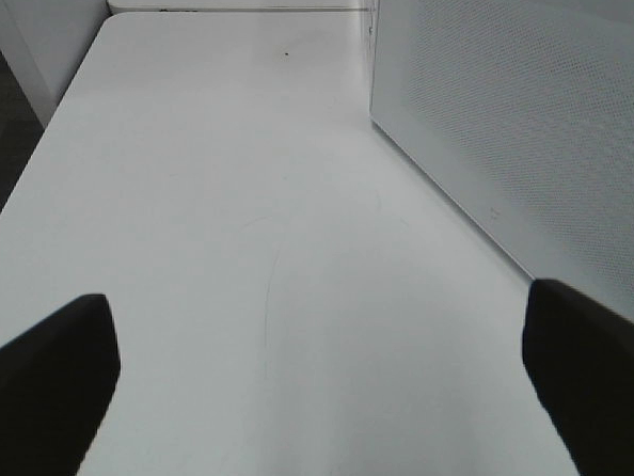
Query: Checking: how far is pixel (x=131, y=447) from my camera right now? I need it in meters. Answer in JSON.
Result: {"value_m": 0.345}
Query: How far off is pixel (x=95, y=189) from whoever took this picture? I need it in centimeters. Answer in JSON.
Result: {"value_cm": 49.2}
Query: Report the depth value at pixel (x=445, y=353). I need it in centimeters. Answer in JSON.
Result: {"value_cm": 37.5}
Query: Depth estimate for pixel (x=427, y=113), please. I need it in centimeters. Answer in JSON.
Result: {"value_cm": 44.3}
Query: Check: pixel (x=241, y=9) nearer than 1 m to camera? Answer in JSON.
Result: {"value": true}
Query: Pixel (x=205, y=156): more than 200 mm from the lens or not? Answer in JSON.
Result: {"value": true}
